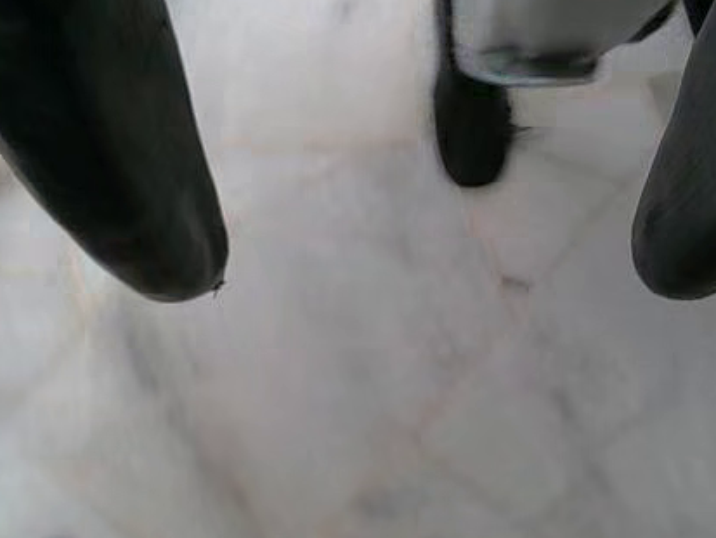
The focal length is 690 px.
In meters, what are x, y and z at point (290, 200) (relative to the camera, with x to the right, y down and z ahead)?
(-0.061, -0.062, 0.644)

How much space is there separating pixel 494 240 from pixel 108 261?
1.872ft

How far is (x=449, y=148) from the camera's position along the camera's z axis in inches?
24.84

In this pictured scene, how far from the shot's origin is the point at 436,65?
63.2 cm

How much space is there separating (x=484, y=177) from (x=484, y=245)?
6.2 centimetres

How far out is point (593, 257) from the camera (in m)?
0.63

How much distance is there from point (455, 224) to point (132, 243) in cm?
56.9

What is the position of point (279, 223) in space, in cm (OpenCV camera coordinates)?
(-7.1, -4.2, 64.6)

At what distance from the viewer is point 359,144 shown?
2.094 feet

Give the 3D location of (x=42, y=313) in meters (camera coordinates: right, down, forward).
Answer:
(-0.293, 0.042, 0.664)

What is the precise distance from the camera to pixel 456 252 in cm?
63.8

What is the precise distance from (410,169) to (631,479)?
1.210 feet

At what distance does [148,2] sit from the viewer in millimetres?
74

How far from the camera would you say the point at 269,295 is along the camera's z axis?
2.130 feet

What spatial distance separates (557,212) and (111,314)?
426 mm

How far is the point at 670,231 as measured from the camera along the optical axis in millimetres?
89

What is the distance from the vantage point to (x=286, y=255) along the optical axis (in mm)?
647

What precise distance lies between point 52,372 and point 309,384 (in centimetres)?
24.1
